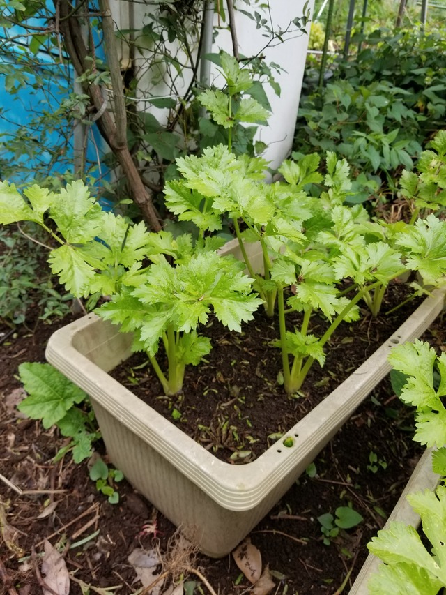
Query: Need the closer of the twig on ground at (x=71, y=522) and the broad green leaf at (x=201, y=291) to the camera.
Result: broad green leaf
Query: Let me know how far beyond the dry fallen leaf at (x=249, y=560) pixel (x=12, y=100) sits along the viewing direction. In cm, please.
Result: 22.4
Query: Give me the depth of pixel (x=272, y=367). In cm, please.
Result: 83.0
